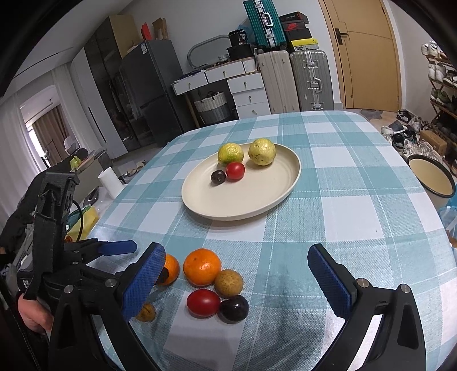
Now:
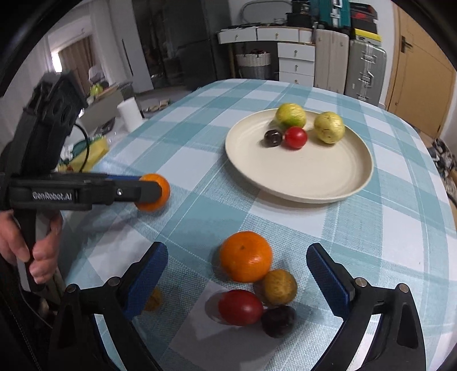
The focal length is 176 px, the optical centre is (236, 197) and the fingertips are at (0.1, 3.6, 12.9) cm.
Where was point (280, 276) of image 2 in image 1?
[224, 273]
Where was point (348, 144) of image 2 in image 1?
[283, 159]
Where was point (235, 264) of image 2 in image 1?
[192, 271]
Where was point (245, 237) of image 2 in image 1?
[197, 253]
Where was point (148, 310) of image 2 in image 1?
[145, 320]
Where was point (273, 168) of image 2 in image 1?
[220, 200]
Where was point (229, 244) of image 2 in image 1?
[187, 259]
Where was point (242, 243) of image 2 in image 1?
[195, 256]
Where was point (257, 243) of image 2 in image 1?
[206, 254]
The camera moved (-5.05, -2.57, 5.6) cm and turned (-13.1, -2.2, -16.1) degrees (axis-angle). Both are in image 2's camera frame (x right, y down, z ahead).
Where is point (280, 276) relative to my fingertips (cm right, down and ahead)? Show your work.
In image 1: (224, 273)
Lens distortion: too large to triangulate
Depth ≈ 11.2 cm
Right of the camera ≈ 3.0 cm
Down from the camera ≈ 5.6 cm
Offset = (right, down, depth) − fingertips = (3.0, 5.6, 11.2) − (0.1, 3.6, 12.9) = (2.9, 2.0, -1.7) cm
Would closing now pinch that exact spot? maybe
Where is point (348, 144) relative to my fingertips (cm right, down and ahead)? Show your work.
In image 1: (283, 159)
Lens distortion: too large to triangulate
Depth ≈ 21.8 cm
Right of the camera ≈ 16.8 cm
Down from the camera ≈ -8.0 cm
Offset = (right, down, depth) − fingertips = (16.8, -8.0, 21.8) − (0.1, 3.6, 12.9) = (16.7, -11.6, 8.9) cm
Would closing now pinch that exact spot? no
